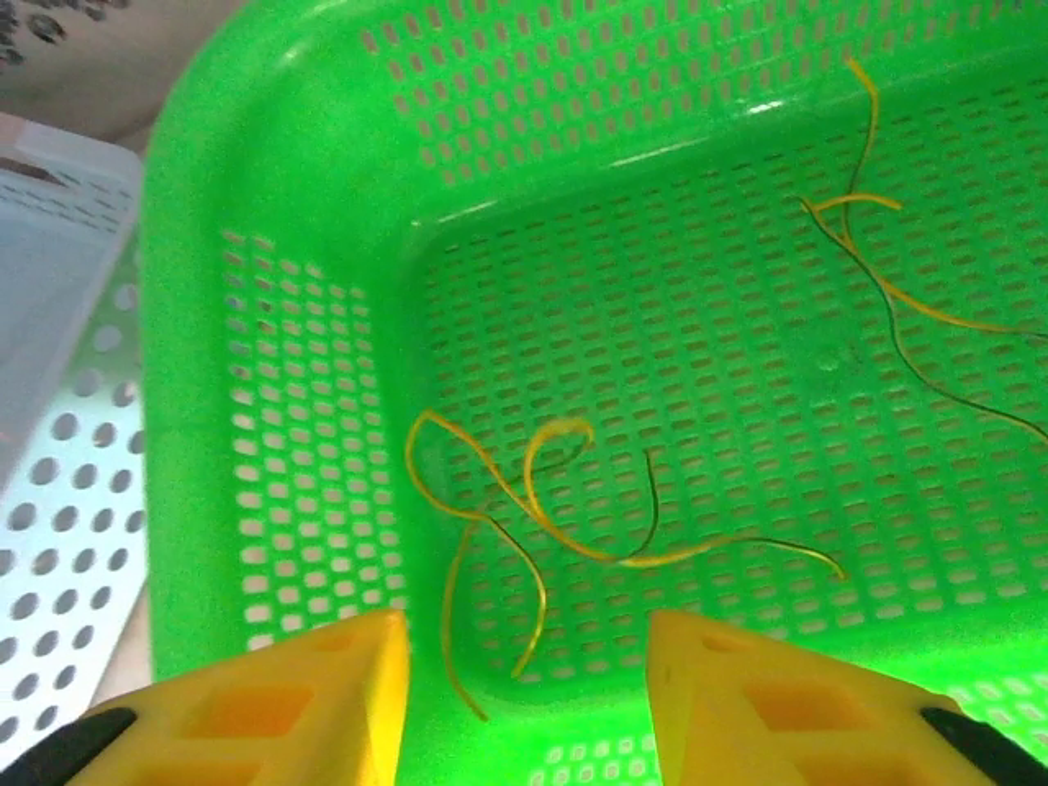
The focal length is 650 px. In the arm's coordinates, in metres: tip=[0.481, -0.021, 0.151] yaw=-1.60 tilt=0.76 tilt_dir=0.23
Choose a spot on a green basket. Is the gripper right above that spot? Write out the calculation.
Green basket: at (279, 213)
Where the gripper would land: (618, 610)
Gap right in the picture: about -0.095 m
Gap up in the picture: about 0.122 m
Picture right, in the arm's axes = (cos(yaw), sin(yaw)) = (cos(-1.60), sin(-1.60)) = (-0.029, -1.000)
Picture up, in the arm's axes = (-sin(yaw), cos(yaw)) = (1.000, -0.029)
Move = gap right * picture right + gap up * picture up = -0.095 * (-0.029, -1.000) + 0.122 * (1.000, -0.029) = (0.125, 0.091) m
Target = tip + move = (0.481, -0.021) + (0.125, 0.091) = (0.606, 0.070) m
Length of the move = sqrt(0.125^2 + 0.091^2) = 0.155 m
Lined up (within 0.02 m)? 0.155 >= 0.02, so no
